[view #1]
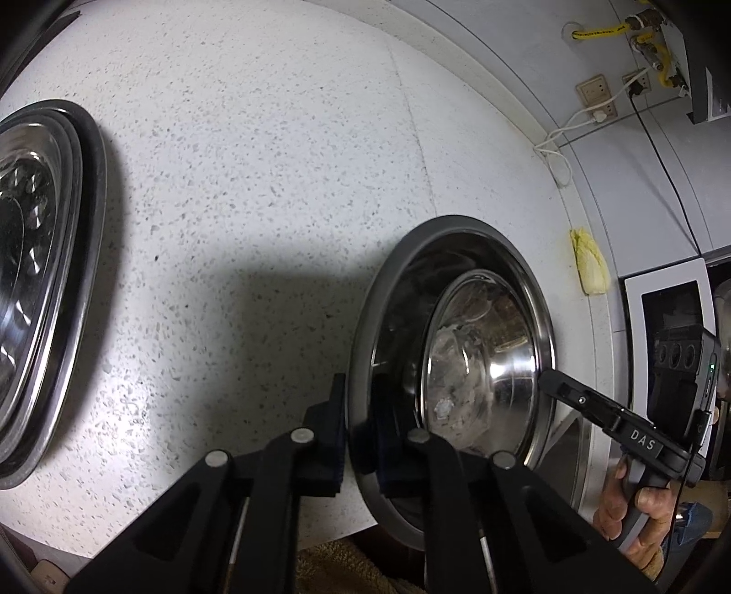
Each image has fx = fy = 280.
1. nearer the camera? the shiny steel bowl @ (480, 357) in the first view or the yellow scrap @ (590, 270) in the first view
The shiny steel bowl
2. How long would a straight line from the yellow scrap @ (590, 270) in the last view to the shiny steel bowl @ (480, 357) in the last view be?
45.7 cm
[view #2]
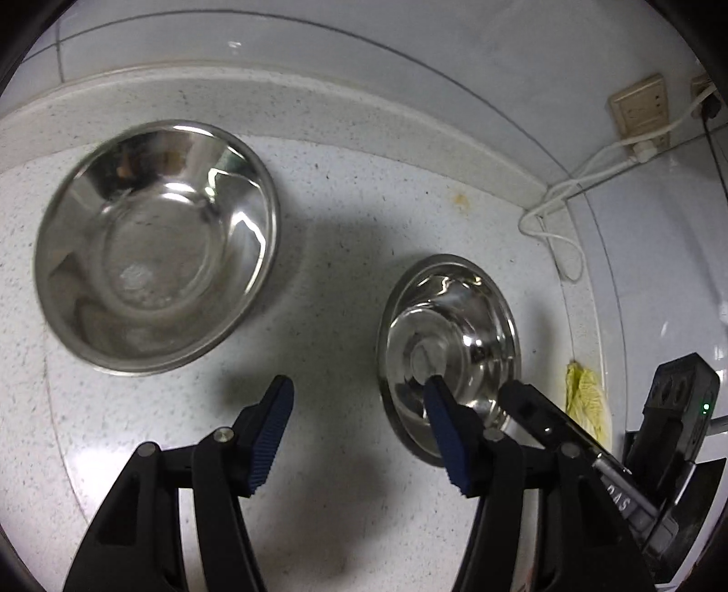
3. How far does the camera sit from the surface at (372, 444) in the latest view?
14.1 cm
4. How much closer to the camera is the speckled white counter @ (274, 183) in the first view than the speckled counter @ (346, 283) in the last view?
2.6 cm
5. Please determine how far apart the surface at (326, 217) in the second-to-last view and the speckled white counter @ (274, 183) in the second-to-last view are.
3.4 cm
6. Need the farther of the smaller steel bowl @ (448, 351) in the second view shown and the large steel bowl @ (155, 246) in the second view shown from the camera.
The smaller steel bowl
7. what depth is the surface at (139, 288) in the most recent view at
10.1 cm
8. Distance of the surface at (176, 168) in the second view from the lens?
11.3 cm
